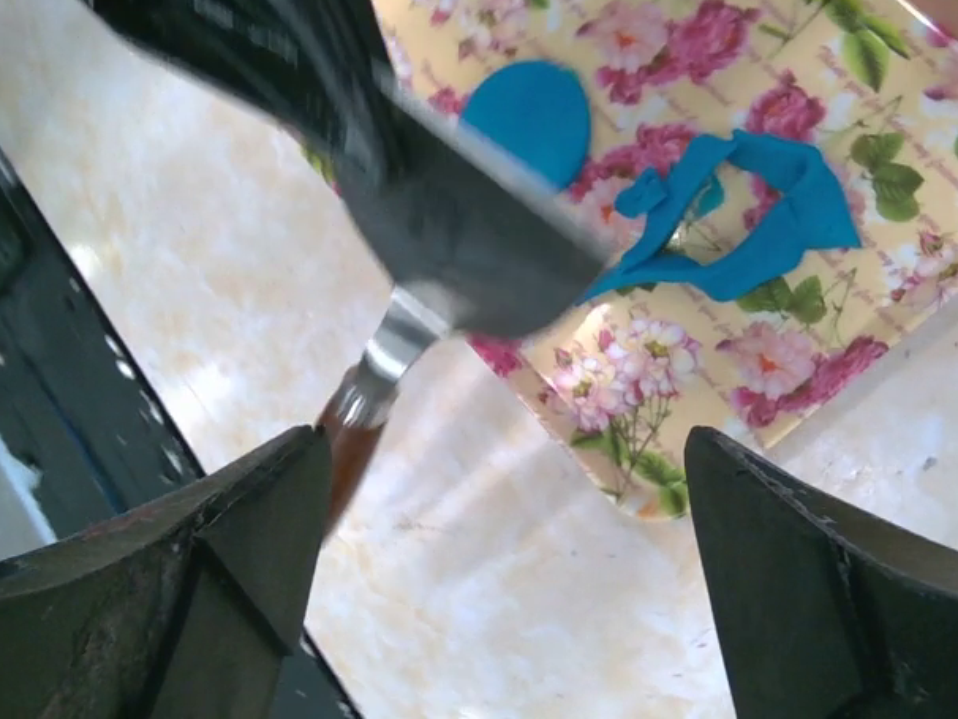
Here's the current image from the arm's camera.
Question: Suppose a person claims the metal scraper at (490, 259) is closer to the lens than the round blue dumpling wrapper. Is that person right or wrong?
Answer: right

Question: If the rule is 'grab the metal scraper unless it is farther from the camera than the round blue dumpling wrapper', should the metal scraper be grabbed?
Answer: yes

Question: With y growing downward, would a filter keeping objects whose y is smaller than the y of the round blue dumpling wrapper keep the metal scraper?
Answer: no

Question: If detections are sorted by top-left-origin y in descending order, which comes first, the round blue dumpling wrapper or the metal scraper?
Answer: the metal scraper

